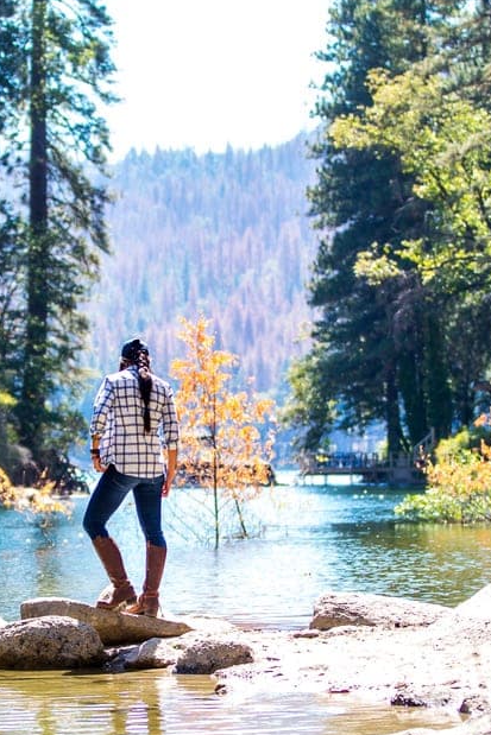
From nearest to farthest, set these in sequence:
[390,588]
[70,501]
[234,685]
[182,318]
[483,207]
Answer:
[234,685]
[390,588]
[182,318]
[70,501]
[483,207]

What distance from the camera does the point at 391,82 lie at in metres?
58.7

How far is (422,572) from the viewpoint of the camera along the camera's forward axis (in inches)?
736

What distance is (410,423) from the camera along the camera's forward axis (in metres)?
59.6

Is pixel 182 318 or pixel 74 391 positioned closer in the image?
pixel 182 318

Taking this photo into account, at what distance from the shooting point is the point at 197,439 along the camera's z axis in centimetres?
2527

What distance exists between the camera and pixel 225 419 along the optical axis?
83.0 ft

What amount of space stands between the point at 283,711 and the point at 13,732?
4.48 feet

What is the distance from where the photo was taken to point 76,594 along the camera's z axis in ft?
54.7

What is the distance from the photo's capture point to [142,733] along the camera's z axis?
327 inches

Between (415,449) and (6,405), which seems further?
(415,449)

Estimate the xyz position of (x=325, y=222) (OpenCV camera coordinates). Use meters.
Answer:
(2.92, -5.34, 66.87)

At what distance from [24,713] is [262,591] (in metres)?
8.08

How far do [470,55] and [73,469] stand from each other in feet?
50.6

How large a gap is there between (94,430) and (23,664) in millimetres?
1597

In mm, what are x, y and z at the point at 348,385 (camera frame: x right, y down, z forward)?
(3689, 634, 65205)

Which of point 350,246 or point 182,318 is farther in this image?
point 350,246

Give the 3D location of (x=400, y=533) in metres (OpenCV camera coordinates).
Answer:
(2.27, 2.45, 26.95)

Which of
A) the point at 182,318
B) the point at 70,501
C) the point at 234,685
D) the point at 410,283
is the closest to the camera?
the point at 234,685

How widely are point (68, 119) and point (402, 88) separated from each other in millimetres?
9586

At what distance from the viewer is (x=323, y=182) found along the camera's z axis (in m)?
67.2

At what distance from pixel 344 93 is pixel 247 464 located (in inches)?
1674

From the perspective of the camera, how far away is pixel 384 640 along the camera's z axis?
11119mm
